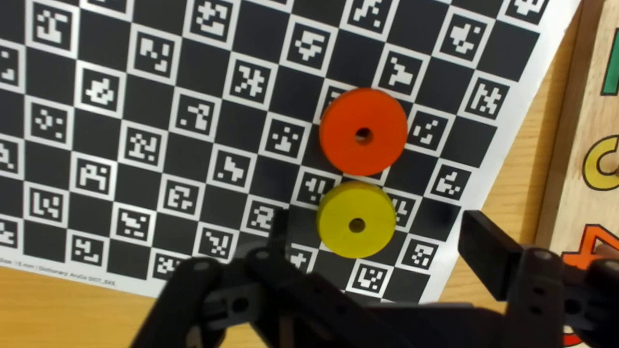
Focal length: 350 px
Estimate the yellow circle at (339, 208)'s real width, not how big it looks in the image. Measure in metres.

That'd be about 0.036 m.

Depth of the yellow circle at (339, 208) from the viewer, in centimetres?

The depth is 15.9 cm.

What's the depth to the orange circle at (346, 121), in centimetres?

14.6 cm, roughly.

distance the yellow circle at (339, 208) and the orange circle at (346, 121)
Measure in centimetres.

Looks like 4.0 cm.

